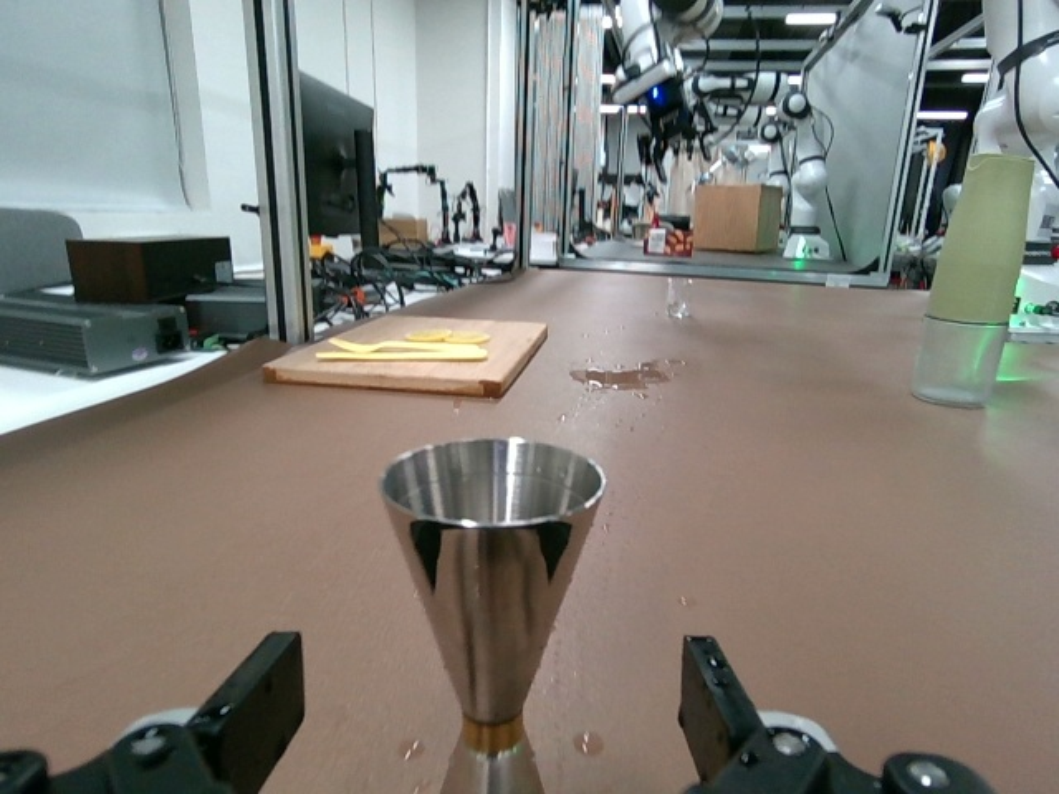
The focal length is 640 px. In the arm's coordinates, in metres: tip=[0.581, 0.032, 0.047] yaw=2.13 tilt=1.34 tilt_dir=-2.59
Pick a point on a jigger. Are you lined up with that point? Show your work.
Jigger: at (493, 579)
Going straight down, the gripper lands: below the image
Gap right in the image ~ 0.001 m
Gap up in the image ~ -0.017 m, after correcting for the viewing angle (in raw pixels, the point is above the landing spot)
Image right, in the arm's axes = (cos(yaw), sin(yaw)) = (cos(2.13), sin(2.13)) = (-0.531, 0.848)
Image up, in the arm's axes = (-sin(yaw), cos(yaw)) = (-0.848, -0.531)
Move = gap right * image right + gap up * image up = 0.001 * (-0.531, 0.848) + (-0.017) * (-0.848, -0.531) = (0.014, 0.010) m
Goal = tip + move = (0.581, 0.032) + (0.014, 0.010) = (0.595, 0.042) m
Length of the move = sqrt(0.014**2 + 0.010**2) = 0.017 m
Lined up (within 0.02 m)? 0.017 < 0.02, so yes
